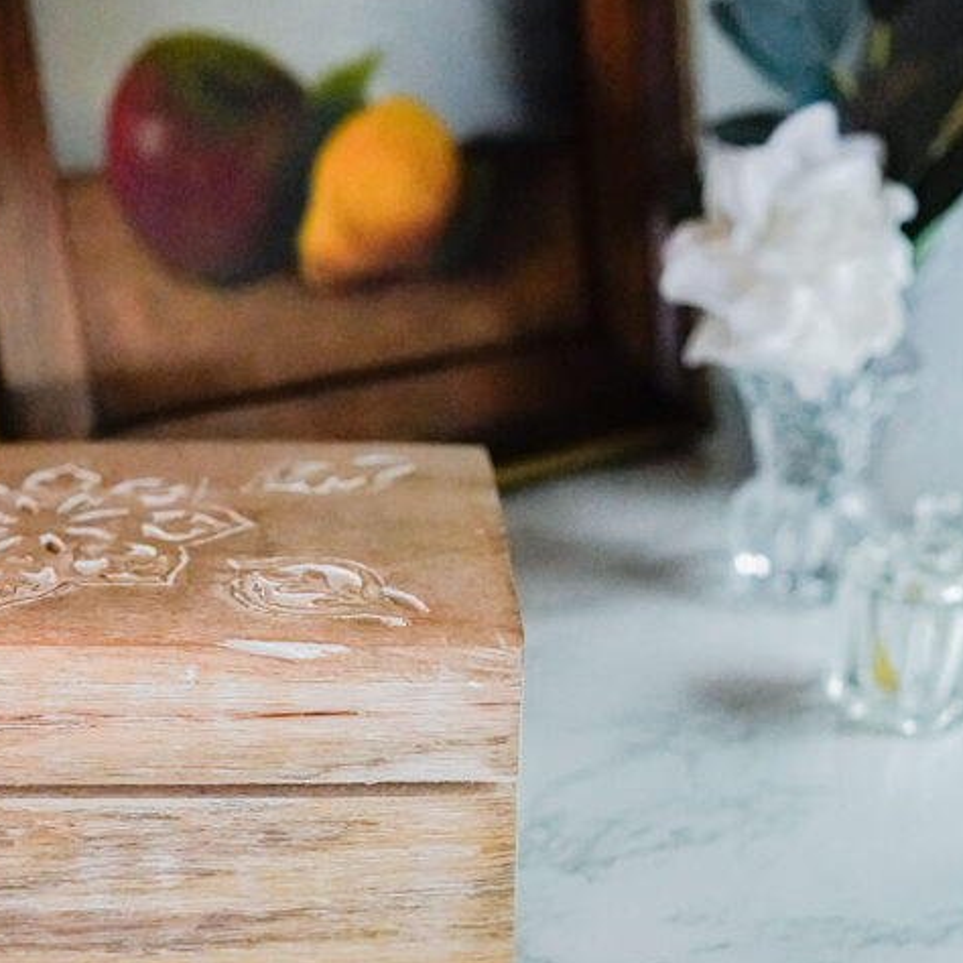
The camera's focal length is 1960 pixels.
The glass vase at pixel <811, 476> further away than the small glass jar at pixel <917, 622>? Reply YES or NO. YES
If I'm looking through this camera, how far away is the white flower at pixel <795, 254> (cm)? ~65.4 cm
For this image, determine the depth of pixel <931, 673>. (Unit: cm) ~63.0 cm
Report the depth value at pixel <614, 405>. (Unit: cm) ~81.7 cm
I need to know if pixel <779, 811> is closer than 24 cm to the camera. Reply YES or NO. NO
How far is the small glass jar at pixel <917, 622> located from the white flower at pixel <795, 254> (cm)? ~13.0 cm
